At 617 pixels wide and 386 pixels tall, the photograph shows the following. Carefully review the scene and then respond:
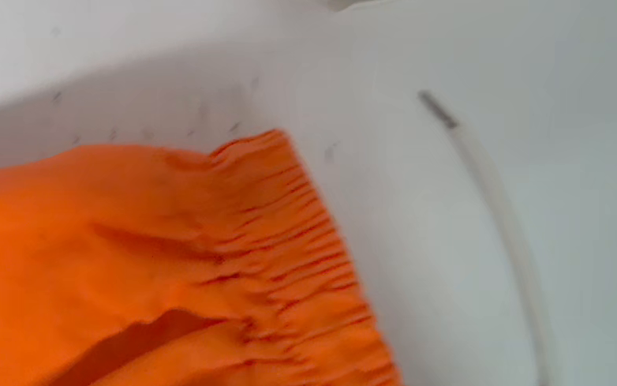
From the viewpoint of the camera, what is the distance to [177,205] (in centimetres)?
18.5

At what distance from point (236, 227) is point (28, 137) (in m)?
0.117

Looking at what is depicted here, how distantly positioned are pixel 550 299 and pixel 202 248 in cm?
12.8

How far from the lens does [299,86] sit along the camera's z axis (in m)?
0.240

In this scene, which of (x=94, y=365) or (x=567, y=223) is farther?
(x=567, y=223)

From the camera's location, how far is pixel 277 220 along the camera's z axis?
18.9cm

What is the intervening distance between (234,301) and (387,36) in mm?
130

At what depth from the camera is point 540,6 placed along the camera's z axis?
25.3cm

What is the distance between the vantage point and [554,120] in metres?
0.244

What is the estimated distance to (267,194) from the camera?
19.1 cm

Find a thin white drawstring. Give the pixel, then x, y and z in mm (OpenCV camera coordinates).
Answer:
(516, 249), at (72, 18, 233)

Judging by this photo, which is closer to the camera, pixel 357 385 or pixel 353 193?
pixel 357 385

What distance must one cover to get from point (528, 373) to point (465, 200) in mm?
59

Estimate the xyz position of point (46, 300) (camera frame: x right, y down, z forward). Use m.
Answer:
(-0.091, 0.036, 0.174)

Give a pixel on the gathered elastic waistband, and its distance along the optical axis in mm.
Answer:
(294, 282), 184 mm

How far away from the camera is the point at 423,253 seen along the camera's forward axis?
0.231 metres

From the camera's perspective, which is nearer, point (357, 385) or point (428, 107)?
point (357, 385)

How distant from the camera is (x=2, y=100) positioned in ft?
0.752

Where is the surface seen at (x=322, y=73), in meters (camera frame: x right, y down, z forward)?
(0.004, -0.050, 0.241)
